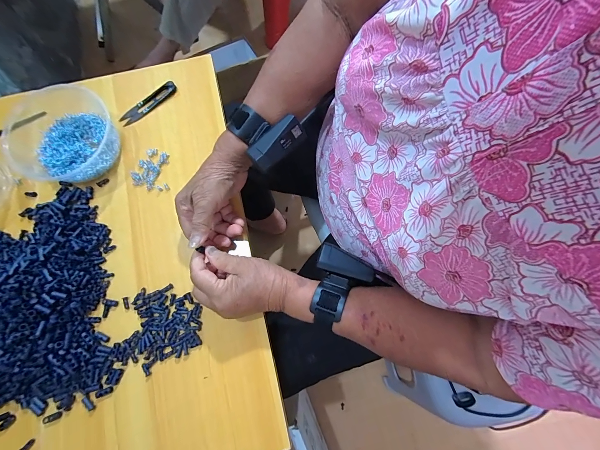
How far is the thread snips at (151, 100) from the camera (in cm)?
43.1
